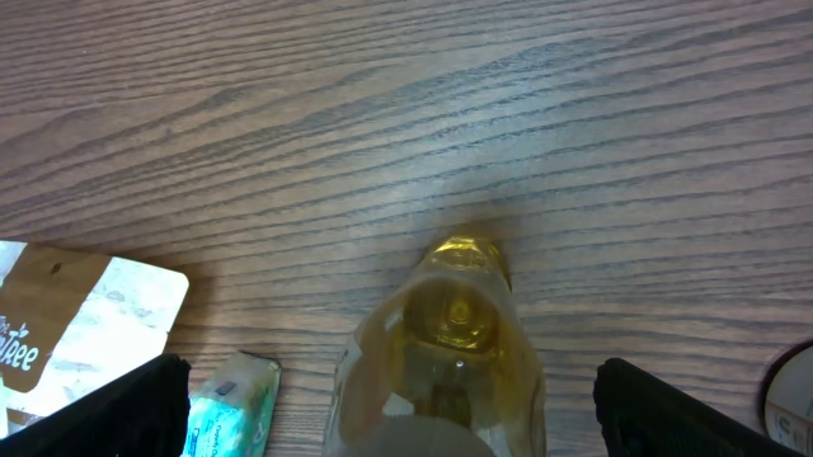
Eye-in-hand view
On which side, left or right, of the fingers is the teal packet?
left

